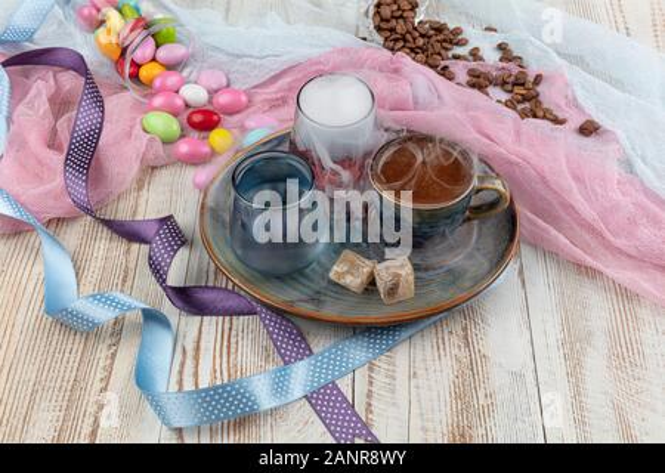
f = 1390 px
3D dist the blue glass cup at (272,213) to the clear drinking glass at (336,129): 7.9cm
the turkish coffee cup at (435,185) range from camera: 82.8cm
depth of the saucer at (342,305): 82.3cm
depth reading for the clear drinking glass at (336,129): 85.1cm
